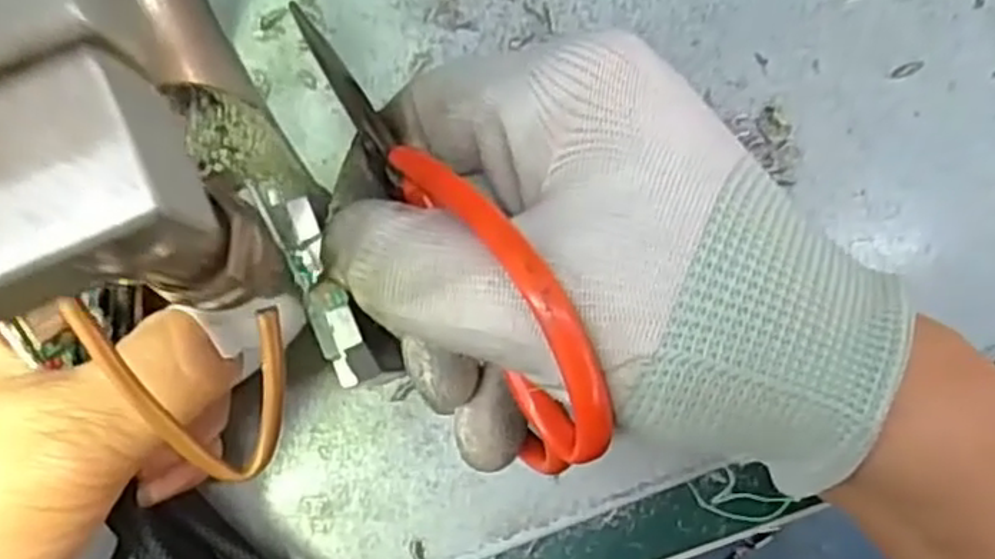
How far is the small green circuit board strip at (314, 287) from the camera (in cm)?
20.1
